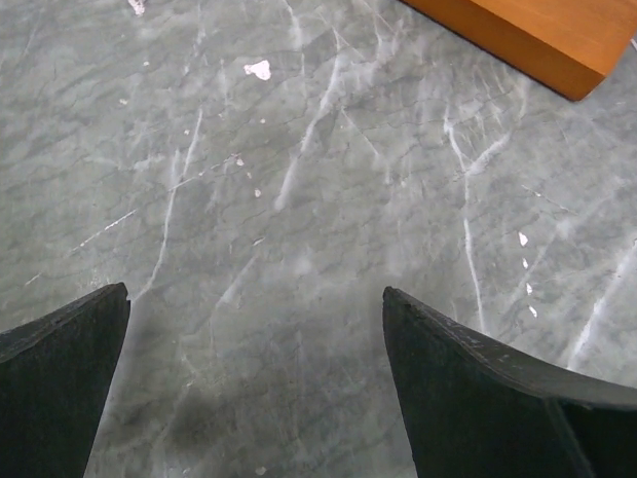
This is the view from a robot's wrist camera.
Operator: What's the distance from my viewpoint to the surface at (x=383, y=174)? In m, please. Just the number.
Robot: 0.194
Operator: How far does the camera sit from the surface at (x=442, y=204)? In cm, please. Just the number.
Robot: 19.2
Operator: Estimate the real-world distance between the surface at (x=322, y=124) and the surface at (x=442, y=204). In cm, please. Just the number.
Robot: 6.2
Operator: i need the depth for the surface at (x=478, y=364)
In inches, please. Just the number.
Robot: 3.4
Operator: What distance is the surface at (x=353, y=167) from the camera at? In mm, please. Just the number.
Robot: 193
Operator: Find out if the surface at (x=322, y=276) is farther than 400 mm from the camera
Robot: No.
